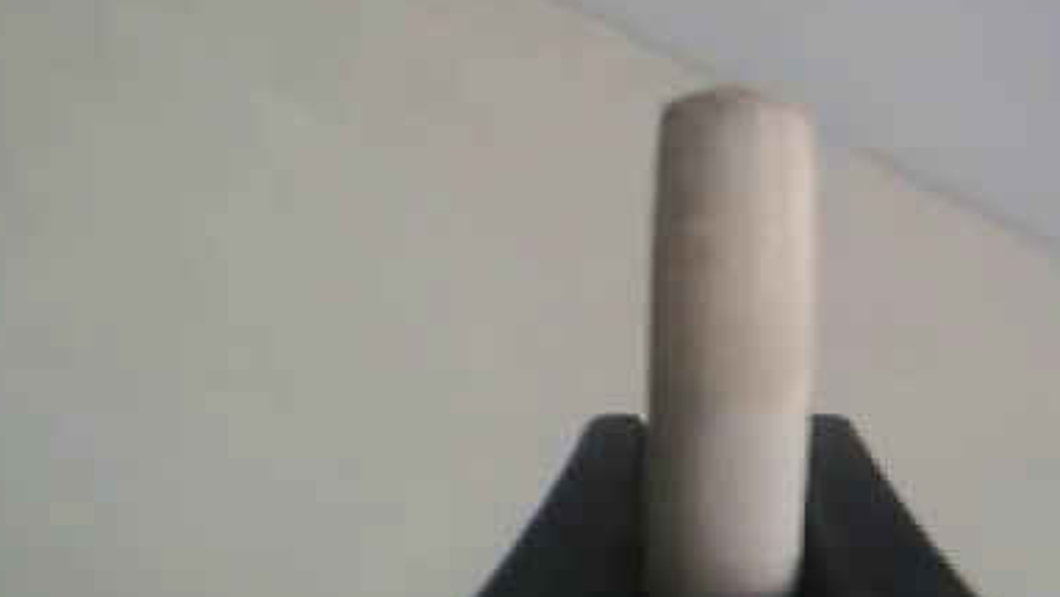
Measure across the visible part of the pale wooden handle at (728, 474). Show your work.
True size ≈ 1.1 cm
Edge pixels: (648, 471), (806, 477)
Size in pixels = √((806 − 648)² + (477 − 471)²) = 158 px
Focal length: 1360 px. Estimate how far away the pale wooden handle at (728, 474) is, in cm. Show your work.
Depth = focal length × true size / size in pixels = 1360 × 1.1 / 158 = 9.5 cm
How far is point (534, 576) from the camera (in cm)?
8.9
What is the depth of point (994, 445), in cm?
40.9
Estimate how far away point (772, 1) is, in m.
0.47
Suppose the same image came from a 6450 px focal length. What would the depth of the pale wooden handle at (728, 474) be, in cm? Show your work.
Depth = focal length × true size / size in pixels = 6450 × 1.1 / 158 = 44.9 cm
